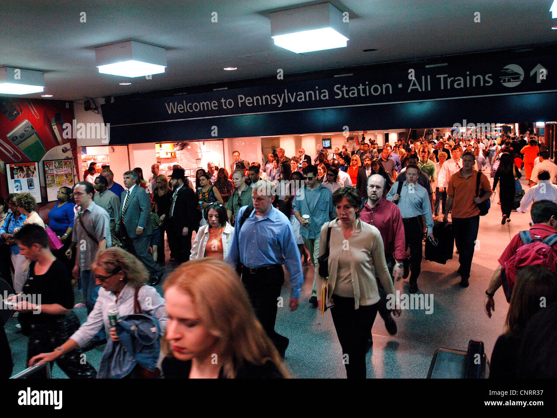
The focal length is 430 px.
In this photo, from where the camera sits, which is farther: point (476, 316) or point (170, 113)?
point (170, 113)

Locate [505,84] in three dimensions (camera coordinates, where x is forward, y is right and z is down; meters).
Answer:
(5.24, 2.78, -1.52)

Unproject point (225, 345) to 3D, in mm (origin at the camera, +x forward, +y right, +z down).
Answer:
(1342, -166, 425)

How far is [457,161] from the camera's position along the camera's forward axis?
9.53m

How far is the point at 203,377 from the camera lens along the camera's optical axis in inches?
54.5

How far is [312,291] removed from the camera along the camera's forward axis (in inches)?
212

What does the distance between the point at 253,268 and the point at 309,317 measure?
1609 mm

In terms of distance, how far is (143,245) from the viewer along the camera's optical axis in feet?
21.4

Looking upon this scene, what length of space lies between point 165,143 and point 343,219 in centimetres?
960

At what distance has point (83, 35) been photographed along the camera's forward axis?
4487mm

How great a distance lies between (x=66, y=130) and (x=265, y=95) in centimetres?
645

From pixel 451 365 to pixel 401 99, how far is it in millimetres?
3944

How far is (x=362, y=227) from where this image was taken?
10.6 ft

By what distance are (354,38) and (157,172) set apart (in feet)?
20.0

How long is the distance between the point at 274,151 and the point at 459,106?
900cm

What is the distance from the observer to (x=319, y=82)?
6282mm

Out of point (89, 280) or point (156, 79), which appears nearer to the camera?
point (89, 280)

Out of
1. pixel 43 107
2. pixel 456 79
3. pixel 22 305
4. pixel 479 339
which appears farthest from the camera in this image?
pixel 43 107

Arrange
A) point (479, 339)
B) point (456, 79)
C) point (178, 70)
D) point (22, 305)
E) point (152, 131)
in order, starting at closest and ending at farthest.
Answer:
point (22, 305) < point (479, 339) < point (456, 79) < point (178, 70) < point (152, 131)

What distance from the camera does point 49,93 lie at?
359 inches

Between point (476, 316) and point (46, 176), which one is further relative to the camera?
point (46, 176)

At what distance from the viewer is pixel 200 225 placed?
25.0 ft

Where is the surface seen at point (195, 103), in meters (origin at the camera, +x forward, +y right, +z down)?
(7.43, -1.43, -1.82)
